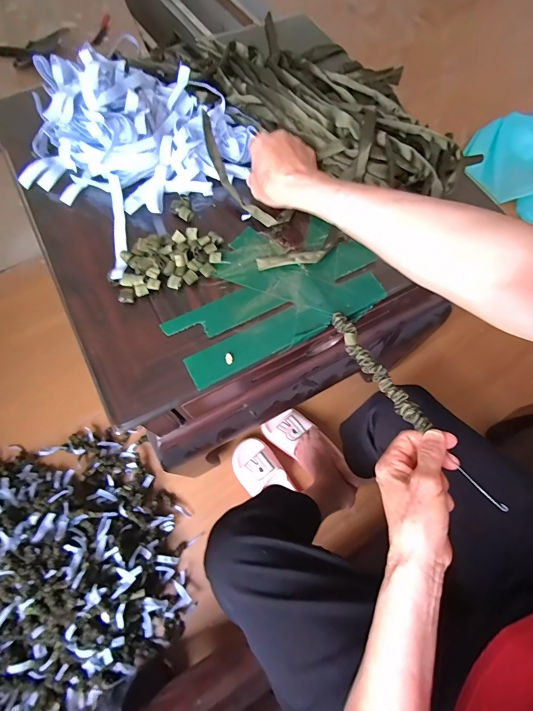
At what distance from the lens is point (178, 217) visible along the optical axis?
444mm

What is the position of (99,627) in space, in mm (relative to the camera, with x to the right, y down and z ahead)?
(-328, 536, 671)

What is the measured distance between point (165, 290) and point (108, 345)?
9.1cm

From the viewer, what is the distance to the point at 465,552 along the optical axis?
0.431m

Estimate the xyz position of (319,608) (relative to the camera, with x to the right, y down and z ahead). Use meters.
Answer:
(0.059, 0.283, 0.382)

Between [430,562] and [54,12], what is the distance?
2307mm

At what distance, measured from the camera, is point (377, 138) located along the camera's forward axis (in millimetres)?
423

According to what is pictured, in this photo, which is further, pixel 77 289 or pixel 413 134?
pixel 413 134

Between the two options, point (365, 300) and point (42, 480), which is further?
point (42, 480)

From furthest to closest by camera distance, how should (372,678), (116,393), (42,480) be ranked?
(42,480), (116,393), (372,678)

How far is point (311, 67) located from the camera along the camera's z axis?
20.27 inches

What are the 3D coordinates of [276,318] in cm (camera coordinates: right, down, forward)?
(1.1, -4.3, 39.4)

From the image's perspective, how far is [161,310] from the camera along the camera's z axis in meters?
0.399

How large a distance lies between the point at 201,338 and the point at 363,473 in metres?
0.501

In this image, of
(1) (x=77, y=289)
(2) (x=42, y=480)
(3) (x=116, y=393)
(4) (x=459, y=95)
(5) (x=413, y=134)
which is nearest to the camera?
(3) (x=116, y=393)

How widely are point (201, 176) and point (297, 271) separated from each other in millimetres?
187

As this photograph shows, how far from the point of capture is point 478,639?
0.386m

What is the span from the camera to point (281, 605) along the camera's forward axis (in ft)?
1.251

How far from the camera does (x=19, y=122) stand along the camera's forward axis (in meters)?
0.488

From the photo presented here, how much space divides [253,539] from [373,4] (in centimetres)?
224.0

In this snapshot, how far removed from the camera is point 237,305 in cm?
40.2

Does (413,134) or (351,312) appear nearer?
(351,312)

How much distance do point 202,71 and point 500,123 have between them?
1.274 meters
